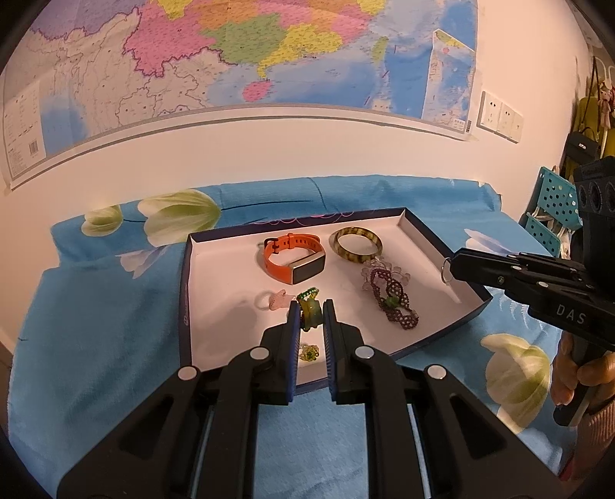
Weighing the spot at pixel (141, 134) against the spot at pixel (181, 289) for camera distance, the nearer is the spot at pixel (181, 289).
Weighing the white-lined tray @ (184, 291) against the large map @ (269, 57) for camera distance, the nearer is the white-lined tray.
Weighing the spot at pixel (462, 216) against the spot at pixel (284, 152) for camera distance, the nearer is the spot at pixel (284, 152).
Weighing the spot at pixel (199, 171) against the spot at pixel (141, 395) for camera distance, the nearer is the spot at pixel (141, 395).
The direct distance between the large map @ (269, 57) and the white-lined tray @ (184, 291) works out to 29 cm.
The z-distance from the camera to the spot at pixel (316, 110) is 29 cm.
